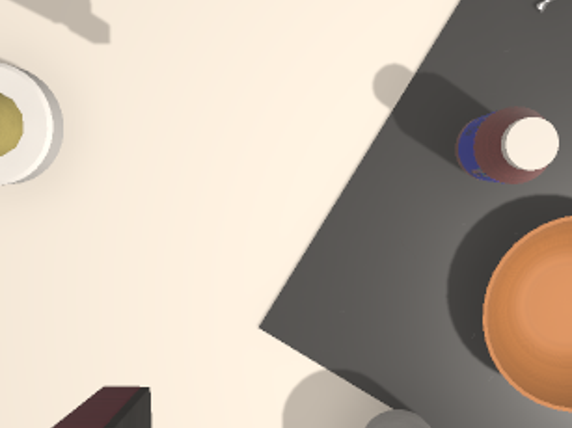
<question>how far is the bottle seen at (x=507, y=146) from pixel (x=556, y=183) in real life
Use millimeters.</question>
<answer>150 millimeters</answer>
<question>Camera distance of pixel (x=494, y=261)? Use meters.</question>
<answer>0.521 meters</answer>
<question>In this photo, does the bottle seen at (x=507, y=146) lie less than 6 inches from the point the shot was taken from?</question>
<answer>No</answer>
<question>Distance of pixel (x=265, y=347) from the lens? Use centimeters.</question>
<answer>54.6 centimeters</answer>
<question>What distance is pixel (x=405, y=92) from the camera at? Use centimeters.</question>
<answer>51.9 centimeters</answer>
